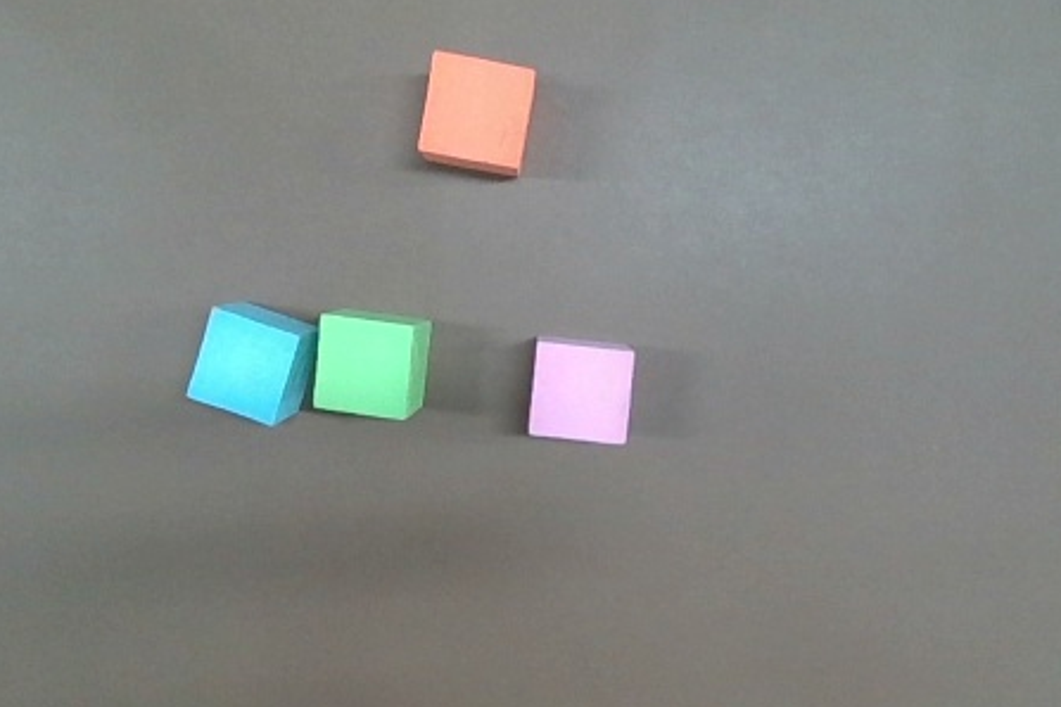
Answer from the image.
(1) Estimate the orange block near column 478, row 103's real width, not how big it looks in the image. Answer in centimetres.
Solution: 6.3
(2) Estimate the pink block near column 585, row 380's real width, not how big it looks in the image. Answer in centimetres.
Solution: 6.0
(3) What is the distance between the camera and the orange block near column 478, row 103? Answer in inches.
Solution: 21.7
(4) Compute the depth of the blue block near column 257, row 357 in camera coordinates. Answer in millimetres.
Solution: 575
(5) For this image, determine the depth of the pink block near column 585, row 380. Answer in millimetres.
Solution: 578
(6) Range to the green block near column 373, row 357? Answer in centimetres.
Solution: 57.4
